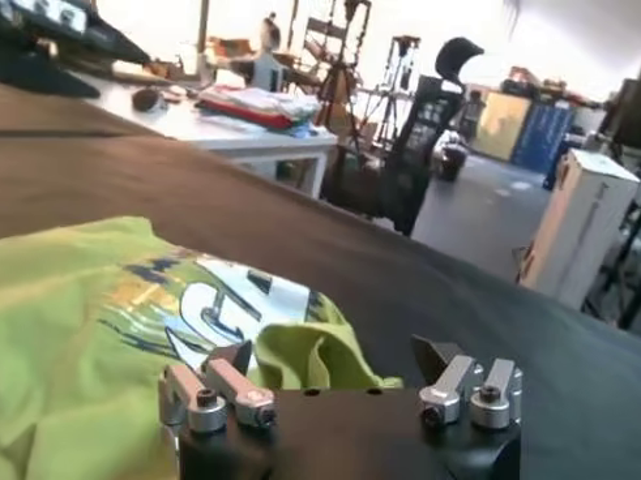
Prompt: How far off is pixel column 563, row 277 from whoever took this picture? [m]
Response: 1.033 meters

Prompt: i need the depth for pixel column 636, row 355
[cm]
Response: 40.6 centimeters

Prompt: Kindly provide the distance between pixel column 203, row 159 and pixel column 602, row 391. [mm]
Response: 615 millimeters

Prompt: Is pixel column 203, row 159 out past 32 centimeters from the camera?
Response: Yep

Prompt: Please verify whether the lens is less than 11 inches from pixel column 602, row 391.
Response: Nope

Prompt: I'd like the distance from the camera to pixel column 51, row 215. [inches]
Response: 16.6 inches

